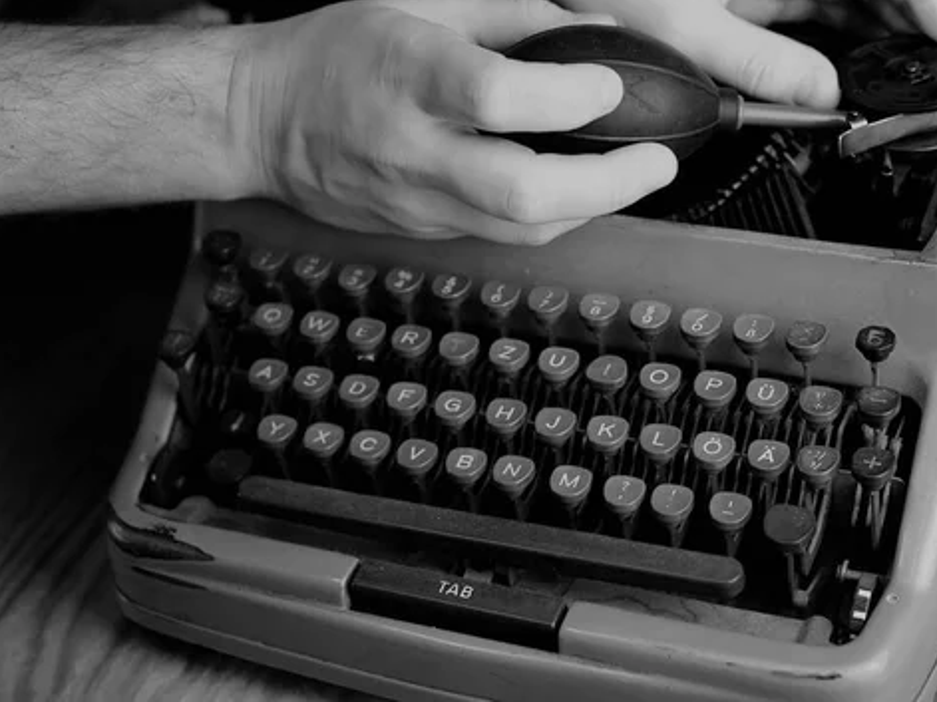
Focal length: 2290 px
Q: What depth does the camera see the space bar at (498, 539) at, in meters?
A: Looks like 0.760 meters.
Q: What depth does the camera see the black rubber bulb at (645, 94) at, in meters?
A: Looks like 0.756 meters.
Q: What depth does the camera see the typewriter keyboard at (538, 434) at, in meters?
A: Looks like 0.766 meters.
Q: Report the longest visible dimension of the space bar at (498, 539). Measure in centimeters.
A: That's around 16.9 centimeters.
